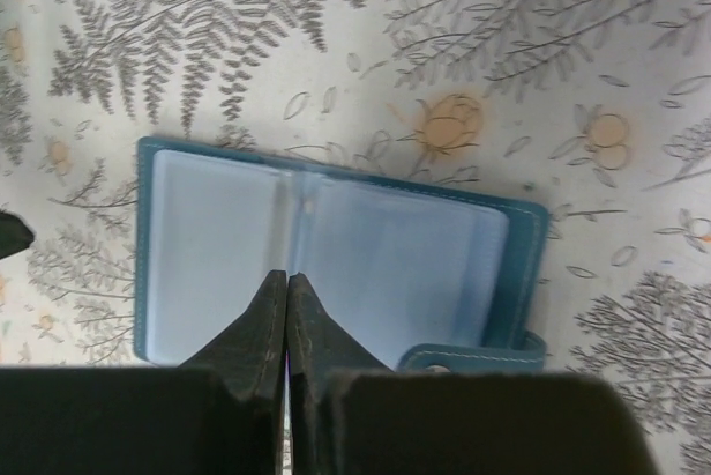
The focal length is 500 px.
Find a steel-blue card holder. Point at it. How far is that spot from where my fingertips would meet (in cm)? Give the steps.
Where the fingertips would meet: at (288, 282), depth ≈ 14.9 cm
Steel-blue card holder: at (256, 212), depth ≈ 19.7 cm
Ahead = object depth − fingertip depth = 19.7 − 14.9 = 4.8 cm
Right of the fingertips ≈ -1.3 cm
Down from the fingertips ≈ -2.2 cm
Straight-line distance = √(ahead² + right² + down²) = √(4.8² + (-1.3)² + (-2.2)²) = 5.4 cm
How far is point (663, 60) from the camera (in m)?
0.135
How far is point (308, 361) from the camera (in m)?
0.081
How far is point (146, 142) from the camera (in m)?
0.217
